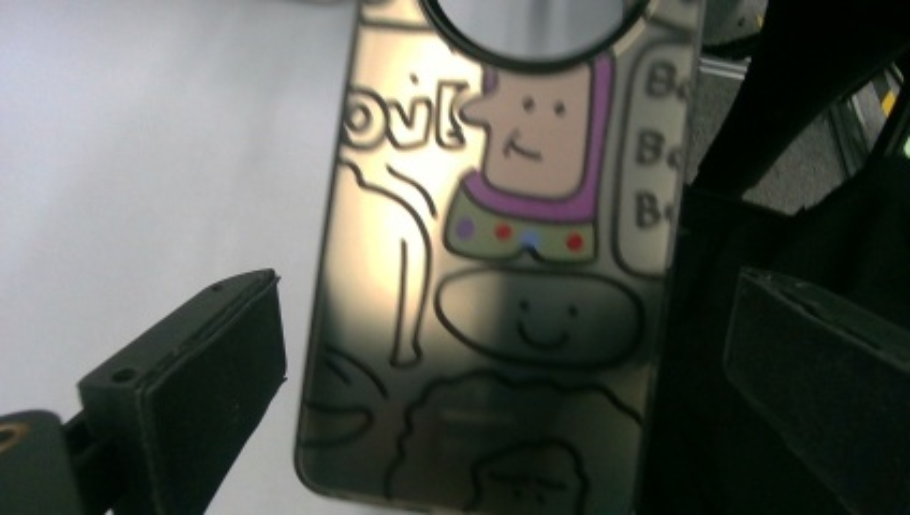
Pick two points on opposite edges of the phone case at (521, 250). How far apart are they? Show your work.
Physical span ≈ 7.6 cm
Edge pixels: (326, 224), (667, 270)
Span in the image = √((667 - 326)² + (270 - 224)²) = 344 px
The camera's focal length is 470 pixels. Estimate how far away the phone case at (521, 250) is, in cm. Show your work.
Depth = focal length · physical span / span in the image = 470 · 7.6 / 344 = 10.4 cm
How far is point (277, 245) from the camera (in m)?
0.20
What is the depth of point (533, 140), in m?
0.10
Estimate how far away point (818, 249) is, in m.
0.27
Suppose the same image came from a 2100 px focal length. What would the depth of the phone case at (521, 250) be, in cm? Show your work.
Depth = focal length · physical span / span in the image = 2100 · 7.6 / 344 = 46.4 cm
